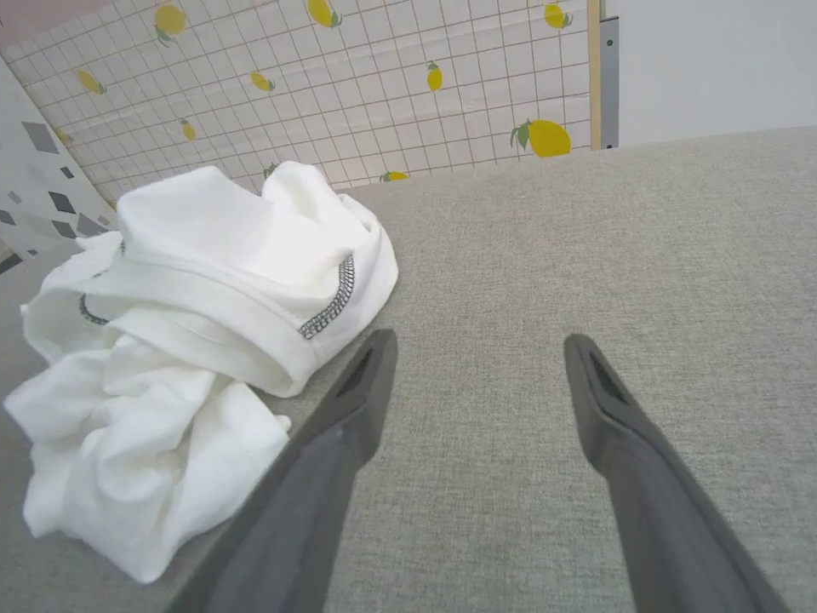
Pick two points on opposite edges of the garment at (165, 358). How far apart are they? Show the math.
True span ≈ 22.2 cm
Edges: (38, 535), (305, 164)
Span in pixels = sqrt((305 - 38)^2 + (535 - 164)^2) = 457 px
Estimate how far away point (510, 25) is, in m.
0.722
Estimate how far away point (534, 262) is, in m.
0.241
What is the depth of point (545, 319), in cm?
20.3
